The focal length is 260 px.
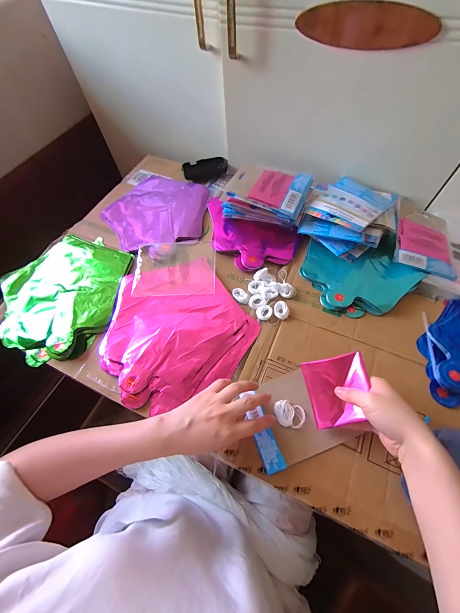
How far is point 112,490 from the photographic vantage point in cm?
50.3

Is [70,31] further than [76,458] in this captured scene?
Yes

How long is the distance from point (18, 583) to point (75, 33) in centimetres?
110.9

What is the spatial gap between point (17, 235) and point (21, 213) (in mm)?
69

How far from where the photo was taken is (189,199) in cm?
61.8

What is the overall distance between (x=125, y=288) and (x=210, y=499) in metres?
0.403

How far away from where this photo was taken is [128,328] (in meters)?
0.450

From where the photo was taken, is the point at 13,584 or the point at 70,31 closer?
the point at 13,584

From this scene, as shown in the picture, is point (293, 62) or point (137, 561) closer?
point (137, 561)

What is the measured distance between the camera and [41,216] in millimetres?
849

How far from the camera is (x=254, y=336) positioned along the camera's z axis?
44.3 cm

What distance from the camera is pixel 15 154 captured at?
0.991 metres

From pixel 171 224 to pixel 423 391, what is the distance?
1.796 ft

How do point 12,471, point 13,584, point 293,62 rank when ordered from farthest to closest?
point 293,62
point 12,471
point 13,584

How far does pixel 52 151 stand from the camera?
852 millimetres

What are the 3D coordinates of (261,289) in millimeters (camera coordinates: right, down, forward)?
(57, -31, 479)

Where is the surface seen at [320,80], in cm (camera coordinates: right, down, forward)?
(19.5, -48.8, 56.0)

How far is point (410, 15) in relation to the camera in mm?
356

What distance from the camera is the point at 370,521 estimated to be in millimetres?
329

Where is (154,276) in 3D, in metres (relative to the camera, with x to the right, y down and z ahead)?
(-0.147, -0.058, 0.503)

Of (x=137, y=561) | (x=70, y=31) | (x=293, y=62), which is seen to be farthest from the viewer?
(x=70, y=31)

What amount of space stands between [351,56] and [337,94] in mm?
62

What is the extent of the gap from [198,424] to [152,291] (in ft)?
0.868
